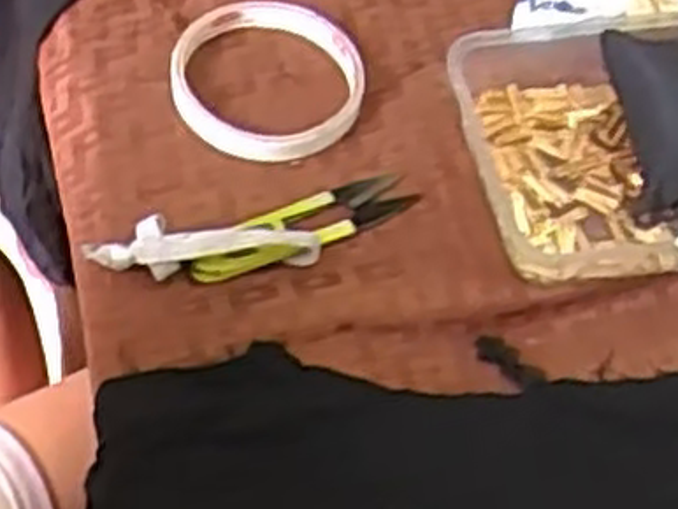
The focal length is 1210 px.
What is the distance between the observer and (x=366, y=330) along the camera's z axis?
477mm

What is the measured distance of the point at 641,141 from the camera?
527mm

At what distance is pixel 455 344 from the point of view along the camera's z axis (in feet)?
1.595

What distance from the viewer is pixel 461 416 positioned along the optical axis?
467mm

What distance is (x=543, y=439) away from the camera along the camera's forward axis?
0.467m

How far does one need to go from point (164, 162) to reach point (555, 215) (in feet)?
0.542

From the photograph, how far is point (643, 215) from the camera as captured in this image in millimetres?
515

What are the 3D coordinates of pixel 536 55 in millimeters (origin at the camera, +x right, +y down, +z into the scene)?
(87, -89, 546)

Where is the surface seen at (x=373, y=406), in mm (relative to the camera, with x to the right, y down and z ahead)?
(12, 56, 454)

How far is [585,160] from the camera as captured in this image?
53.1 cm

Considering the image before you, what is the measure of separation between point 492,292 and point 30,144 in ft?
0.790

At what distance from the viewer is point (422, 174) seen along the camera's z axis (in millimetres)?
520

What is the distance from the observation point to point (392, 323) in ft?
1.576

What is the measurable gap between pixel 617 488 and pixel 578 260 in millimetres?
91

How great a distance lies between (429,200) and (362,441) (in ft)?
0.383

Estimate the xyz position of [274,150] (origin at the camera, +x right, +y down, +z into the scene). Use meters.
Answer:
(-0.028, -0.045, 0.512)
